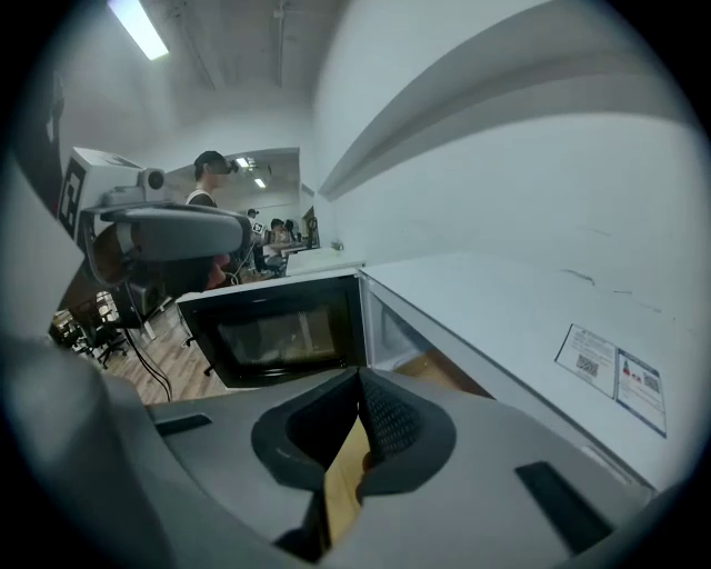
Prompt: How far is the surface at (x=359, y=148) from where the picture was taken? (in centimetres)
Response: 76.9 cm.

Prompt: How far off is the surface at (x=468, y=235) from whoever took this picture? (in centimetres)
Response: 44.8 cm.

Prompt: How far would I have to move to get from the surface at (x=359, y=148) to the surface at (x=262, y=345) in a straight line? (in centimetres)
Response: 100.0 cm.

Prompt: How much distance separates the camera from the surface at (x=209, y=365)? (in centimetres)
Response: 27.4 cm.

